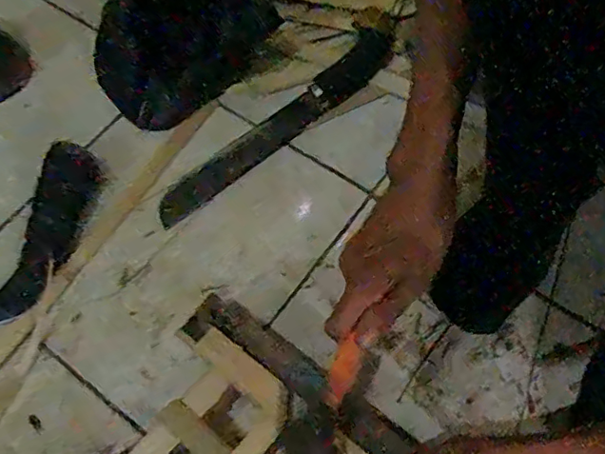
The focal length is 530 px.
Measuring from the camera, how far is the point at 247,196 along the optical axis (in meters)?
0.566

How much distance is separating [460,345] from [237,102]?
0.363 meters

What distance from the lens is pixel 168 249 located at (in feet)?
1.821

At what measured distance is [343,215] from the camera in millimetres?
537

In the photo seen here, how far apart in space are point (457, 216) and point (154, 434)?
0.304 m

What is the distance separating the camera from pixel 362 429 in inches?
16.30

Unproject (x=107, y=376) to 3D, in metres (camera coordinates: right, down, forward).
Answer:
(-0.167, 0.132, 0.507)

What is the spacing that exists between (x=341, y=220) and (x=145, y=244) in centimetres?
19.6

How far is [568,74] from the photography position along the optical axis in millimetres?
408

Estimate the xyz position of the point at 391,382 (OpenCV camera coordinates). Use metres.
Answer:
(0.079, 0.134, 0.455)

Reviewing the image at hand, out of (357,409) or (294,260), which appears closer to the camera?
(357,409)

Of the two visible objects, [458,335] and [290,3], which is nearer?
[458,335]

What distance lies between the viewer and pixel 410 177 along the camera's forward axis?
1.577ft

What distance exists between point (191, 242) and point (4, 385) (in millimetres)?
201

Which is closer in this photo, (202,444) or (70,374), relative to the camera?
(202,444)

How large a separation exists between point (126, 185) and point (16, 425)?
23.9 cm

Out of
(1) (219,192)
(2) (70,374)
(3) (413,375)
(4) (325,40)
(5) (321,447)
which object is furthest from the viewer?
(4) (325,40)

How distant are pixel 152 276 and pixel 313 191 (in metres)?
0.176

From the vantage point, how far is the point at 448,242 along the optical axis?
18.73 inches

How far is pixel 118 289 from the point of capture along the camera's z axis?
0.547m

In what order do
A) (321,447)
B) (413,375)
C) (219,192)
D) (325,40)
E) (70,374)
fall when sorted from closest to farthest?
(321,447), (413,375), (70,374), (219,192), (325,40)

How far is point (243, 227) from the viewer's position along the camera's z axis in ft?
1.806

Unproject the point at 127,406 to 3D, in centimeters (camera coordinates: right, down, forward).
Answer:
(-14.7, 15.7, 49.7)
